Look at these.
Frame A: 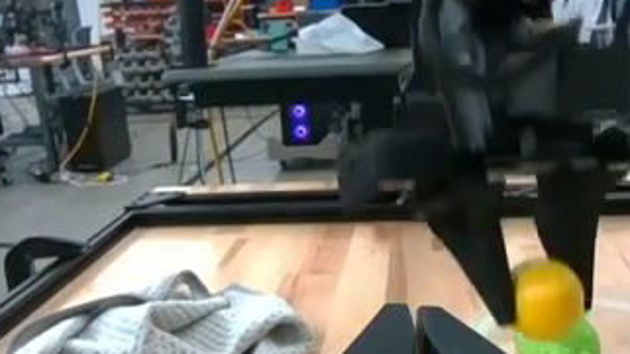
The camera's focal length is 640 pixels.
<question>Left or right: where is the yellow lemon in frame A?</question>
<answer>Right</answer>
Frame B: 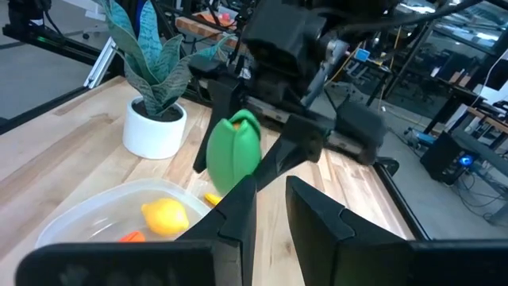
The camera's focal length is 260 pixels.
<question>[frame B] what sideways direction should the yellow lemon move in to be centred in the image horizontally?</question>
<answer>Right</answer>
